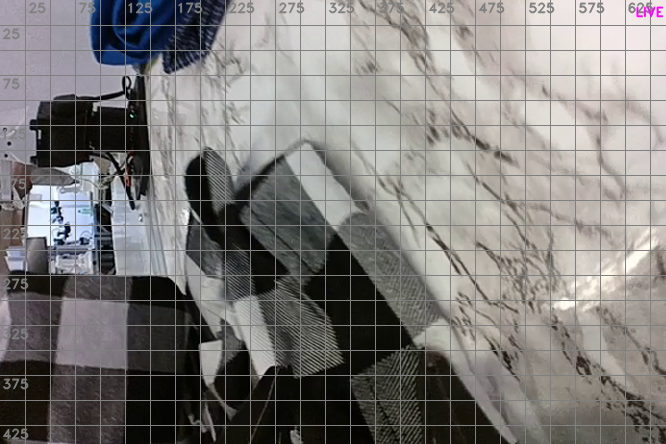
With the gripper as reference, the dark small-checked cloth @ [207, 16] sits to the left.
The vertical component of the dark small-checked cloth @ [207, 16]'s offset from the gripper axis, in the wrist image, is 3.5 inches up.
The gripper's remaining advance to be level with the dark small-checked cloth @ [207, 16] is 7.8 inches.
